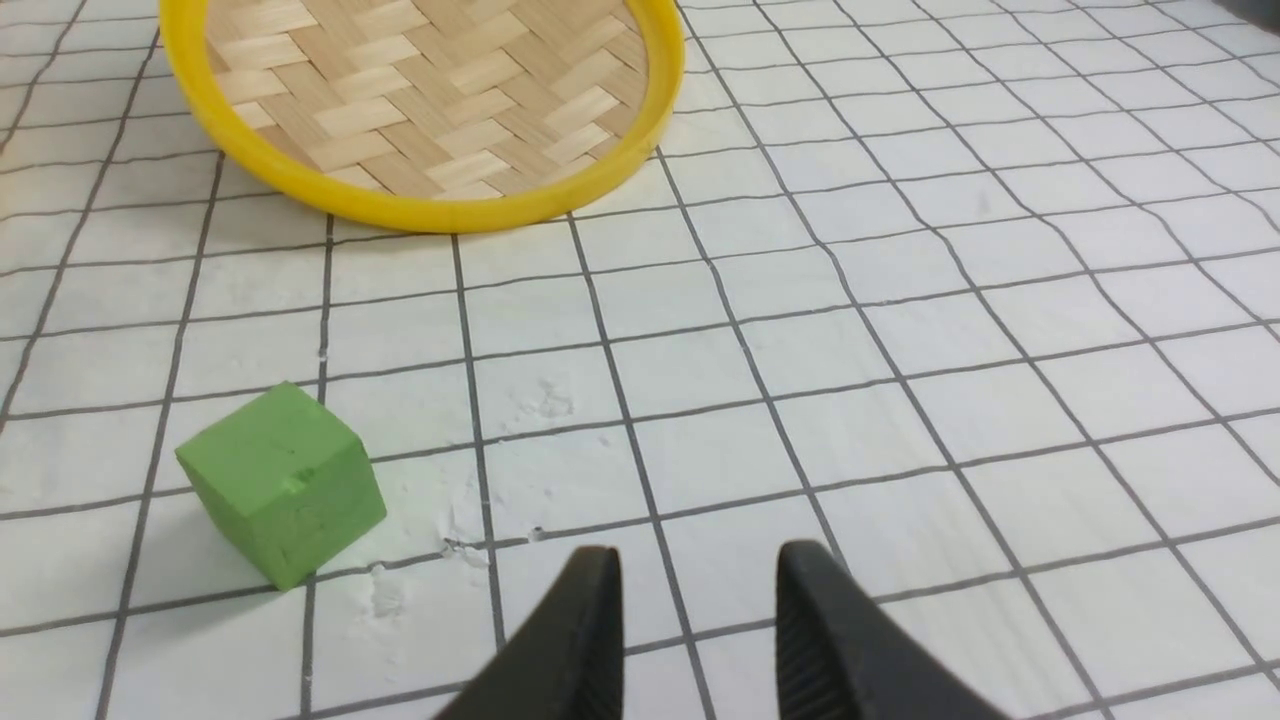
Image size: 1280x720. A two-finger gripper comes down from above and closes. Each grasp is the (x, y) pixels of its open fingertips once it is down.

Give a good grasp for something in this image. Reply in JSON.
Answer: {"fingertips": [[198, 631], [372, 411]]}

